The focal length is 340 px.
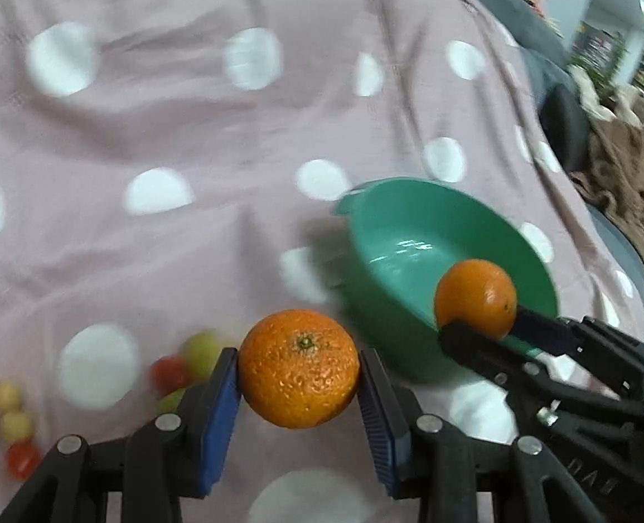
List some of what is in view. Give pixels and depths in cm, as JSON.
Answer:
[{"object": "pink polka-dot blanket", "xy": [135, 142], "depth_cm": 28.8}, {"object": "green bowl", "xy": [392, 220], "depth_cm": 34.4}]

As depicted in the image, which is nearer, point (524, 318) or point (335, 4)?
point (524, 318)

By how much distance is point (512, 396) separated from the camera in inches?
4.39

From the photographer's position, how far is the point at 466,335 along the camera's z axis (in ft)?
0.455

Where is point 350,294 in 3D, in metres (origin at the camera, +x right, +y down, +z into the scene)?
(0.022, 0.025, 0.258)

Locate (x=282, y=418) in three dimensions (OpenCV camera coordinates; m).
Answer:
(-0.011, 0.048, 0.096)

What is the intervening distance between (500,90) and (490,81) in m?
0.030

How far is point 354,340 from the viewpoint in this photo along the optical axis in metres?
0.241

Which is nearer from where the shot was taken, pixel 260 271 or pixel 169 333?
pixel 169 333

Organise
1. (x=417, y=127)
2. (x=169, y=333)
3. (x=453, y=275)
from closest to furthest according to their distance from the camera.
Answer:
(x=453, y=275) → (x=169, y=333) → (x=417, y=127)

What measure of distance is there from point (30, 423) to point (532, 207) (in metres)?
0.674

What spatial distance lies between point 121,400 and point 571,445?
25.4 centimetres

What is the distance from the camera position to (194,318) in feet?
0.835

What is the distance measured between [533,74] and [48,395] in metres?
1.146

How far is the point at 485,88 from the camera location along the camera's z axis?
47.2cm

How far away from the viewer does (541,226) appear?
0.480 m

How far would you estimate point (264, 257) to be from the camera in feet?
0.930

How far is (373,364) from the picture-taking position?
105 millimetres
